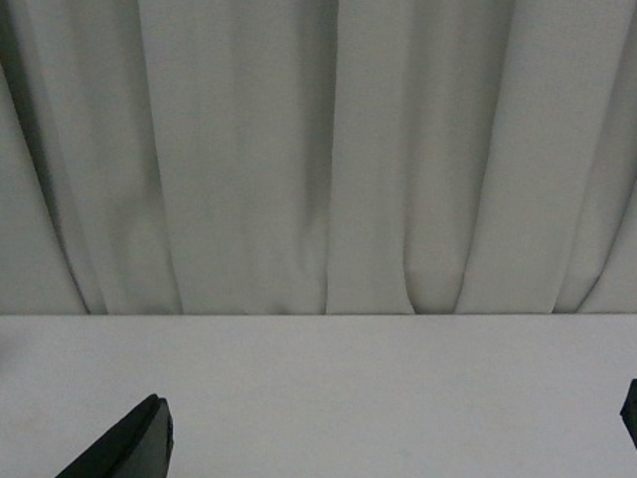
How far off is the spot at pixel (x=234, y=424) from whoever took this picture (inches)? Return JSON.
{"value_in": 17.2}
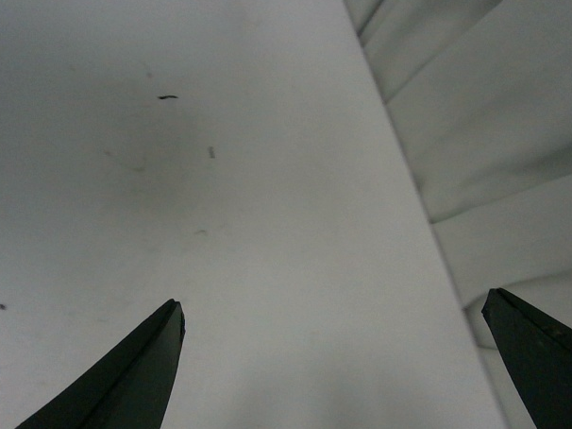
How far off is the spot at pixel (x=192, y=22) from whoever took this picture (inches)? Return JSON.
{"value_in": 13.5}
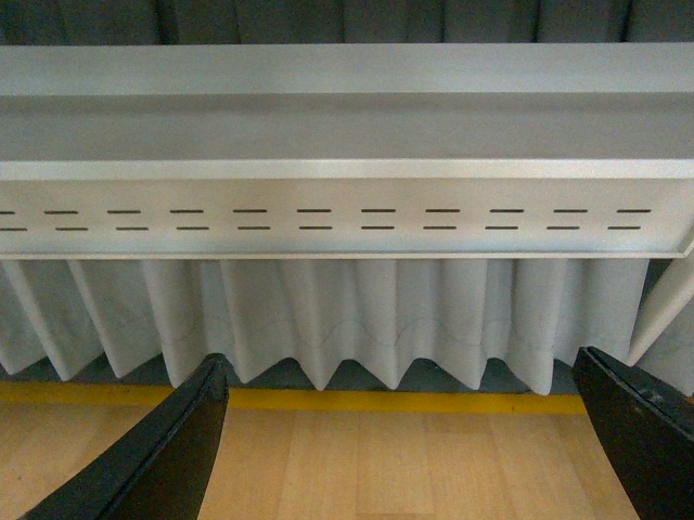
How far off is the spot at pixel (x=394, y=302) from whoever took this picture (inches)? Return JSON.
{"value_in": 28.2}
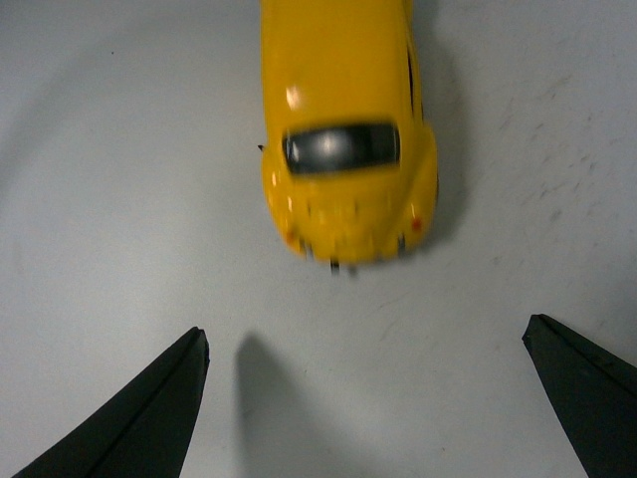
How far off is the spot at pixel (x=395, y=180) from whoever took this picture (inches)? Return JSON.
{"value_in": 3.5}
